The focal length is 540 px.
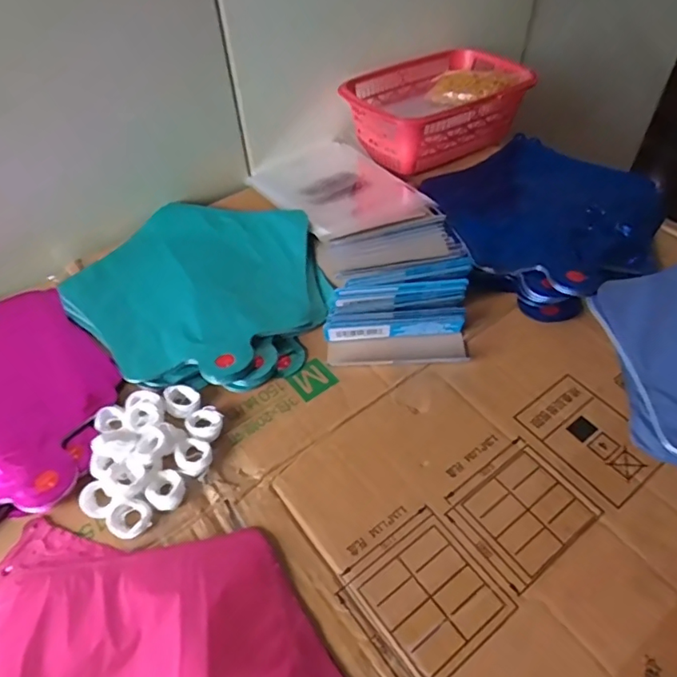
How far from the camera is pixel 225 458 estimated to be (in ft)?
1.28

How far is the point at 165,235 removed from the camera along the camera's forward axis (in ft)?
1.84

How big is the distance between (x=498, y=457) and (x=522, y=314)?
0.15 m

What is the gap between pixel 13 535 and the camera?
0.36 metres

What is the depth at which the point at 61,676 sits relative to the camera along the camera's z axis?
0.29m

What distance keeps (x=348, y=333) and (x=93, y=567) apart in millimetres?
246

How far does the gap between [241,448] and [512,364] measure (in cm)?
22.5

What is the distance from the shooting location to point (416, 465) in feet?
1.25

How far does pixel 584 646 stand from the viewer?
1.007ft

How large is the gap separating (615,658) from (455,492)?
126 millimetres

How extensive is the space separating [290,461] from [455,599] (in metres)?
0.14

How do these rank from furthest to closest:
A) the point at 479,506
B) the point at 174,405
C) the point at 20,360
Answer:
the point at 20,360 > the point at 174,405 > the point at 479,506

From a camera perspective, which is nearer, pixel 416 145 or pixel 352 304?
pixel 352 304

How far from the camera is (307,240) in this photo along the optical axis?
534 millimetres

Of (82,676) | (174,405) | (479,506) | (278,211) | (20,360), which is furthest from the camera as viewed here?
(278,211)

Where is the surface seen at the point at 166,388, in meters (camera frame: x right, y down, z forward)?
(-0.134, 0.039, 0.418)

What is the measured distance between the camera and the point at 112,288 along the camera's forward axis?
0.51 metres

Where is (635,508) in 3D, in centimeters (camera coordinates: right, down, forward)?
(20.0, 11.5, 35.8)

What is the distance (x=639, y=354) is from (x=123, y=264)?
0.48 meters

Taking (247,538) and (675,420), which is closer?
(247,538)

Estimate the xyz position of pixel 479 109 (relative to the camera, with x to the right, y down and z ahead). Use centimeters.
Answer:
(16.1, -26.1, 61.0)

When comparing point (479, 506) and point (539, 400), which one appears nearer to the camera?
point (479, 506)

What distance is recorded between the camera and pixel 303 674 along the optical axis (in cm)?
29.4
